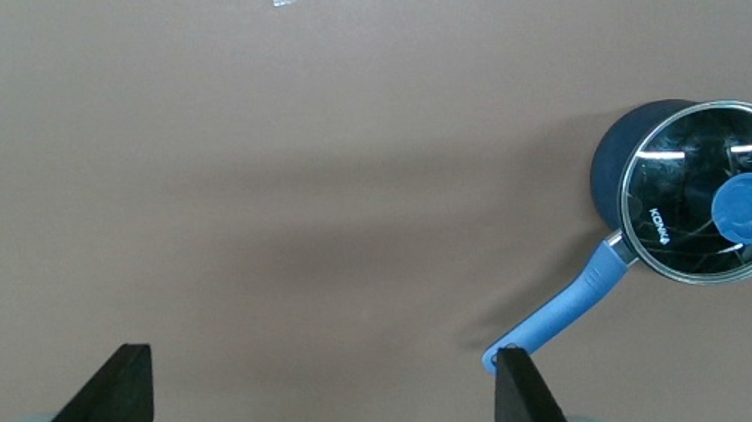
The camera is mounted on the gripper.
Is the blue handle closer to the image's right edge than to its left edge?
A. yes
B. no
A.
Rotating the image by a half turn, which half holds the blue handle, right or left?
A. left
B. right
A.
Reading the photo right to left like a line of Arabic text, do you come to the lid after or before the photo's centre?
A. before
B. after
A.
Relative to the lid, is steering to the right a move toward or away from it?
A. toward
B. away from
A.
